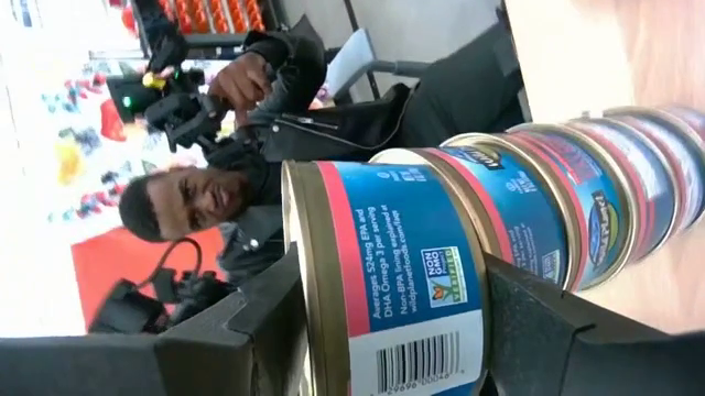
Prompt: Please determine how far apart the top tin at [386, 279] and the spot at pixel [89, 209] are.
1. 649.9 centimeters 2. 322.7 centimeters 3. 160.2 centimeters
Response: 3.

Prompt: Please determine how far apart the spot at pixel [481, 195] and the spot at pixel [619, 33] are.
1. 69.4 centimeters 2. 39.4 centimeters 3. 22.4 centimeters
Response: 3.

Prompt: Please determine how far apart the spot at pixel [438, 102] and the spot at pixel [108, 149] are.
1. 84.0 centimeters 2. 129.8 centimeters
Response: 2.

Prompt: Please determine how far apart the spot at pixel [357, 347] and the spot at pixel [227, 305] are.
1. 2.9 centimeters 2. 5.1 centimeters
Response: 1.

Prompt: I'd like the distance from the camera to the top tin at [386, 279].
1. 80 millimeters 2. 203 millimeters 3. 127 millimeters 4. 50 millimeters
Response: 1.

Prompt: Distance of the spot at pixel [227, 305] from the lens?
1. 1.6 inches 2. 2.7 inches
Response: 2.

